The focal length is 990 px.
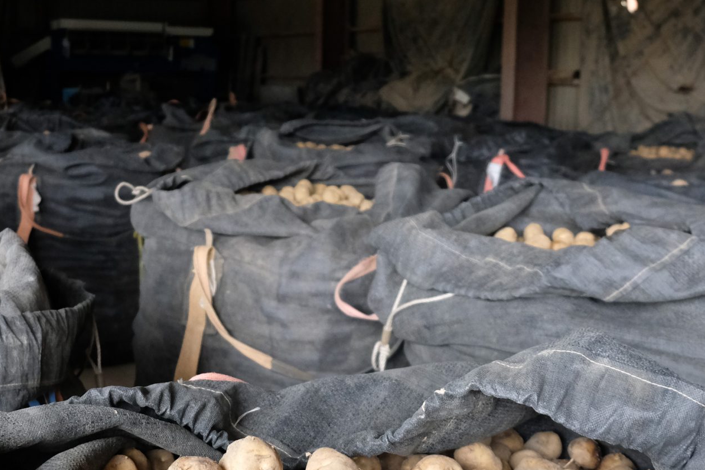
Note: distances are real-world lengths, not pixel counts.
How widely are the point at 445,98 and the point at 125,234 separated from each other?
519 cm

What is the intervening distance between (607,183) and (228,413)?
194cm

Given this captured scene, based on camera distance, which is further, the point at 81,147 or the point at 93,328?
the point at 81,147

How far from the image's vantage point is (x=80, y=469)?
977 millimetres

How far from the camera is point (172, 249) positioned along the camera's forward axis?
8.22ft

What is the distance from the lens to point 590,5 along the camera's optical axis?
23.5ft

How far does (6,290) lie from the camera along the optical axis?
4.83ft

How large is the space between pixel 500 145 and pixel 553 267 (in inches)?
105

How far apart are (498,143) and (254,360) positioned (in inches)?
94.2

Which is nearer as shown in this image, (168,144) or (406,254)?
(406,254)

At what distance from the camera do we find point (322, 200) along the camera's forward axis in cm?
269

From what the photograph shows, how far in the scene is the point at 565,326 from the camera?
5.69 ft

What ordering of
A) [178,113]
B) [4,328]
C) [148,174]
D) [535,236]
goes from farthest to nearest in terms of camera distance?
[178,113] → [148,174] → [535,236] → [4,328]

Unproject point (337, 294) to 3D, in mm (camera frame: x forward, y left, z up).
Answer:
(2109, 32, -127)

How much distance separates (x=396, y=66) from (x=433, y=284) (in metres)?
7.23

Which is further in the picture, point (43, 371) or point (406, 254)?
point (406, 254)

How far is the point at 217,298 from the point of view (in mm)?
2354

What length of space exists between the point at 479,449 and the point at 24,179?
7.82 ft

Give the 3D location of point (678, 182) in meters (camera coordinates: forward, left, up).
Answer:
(3.01, -0.96, 0.15)

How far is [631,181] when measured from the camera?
9.67 ft

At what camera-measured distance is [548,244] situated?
2.23m

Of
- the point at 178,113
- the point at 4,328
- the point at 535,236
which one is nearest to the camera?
the point at 4,328

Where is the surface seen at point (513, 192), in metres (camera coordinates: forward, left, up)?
(2.41, -0.38, 0.10)
